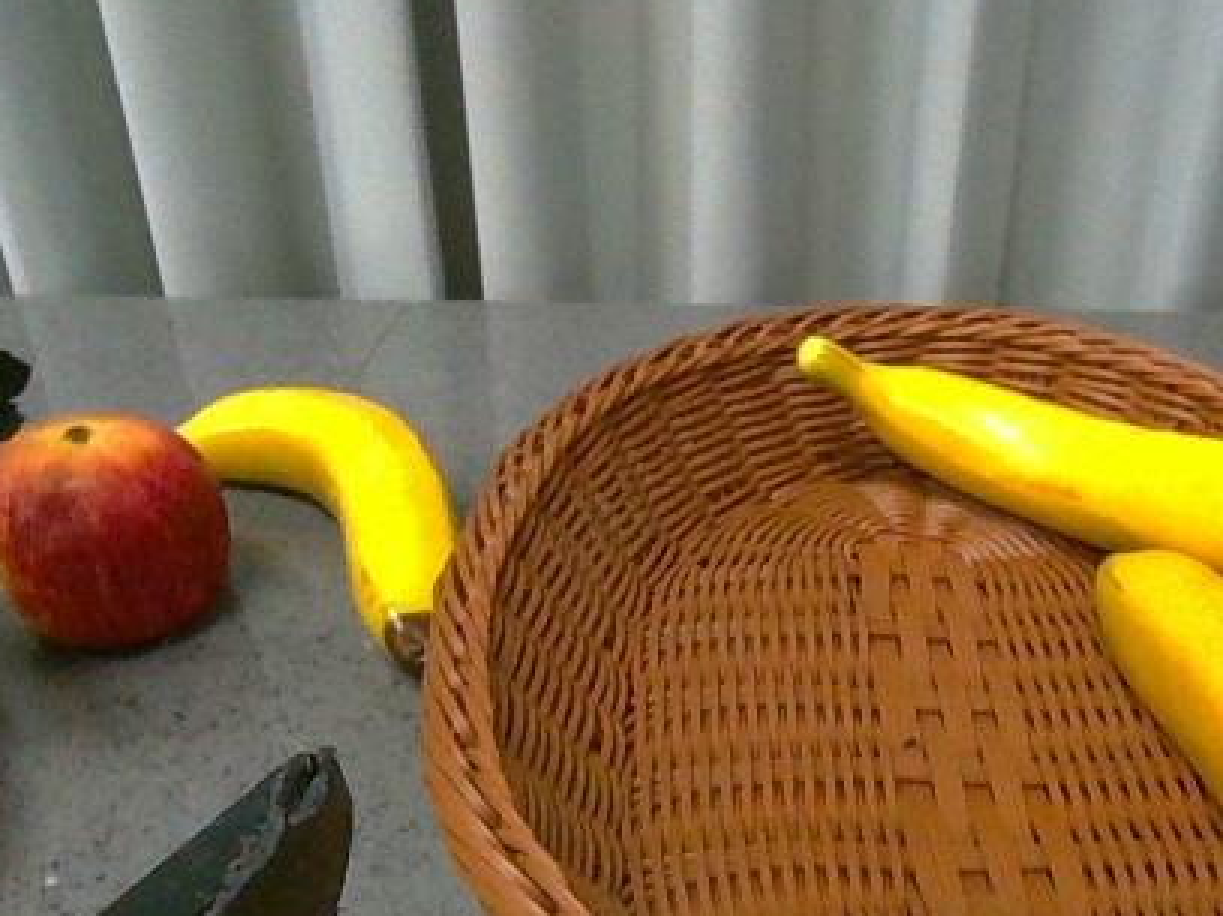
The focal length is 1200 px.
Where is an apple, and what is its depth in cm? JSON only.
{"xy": [100, 521], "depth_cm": 34.8}
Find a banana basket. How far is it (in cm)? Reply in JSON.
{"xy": [806, 791], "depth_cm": 30.4}
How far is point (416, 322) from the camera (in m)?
0.617
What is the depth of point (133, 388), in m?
0.544
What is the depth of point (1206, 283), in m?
0.656
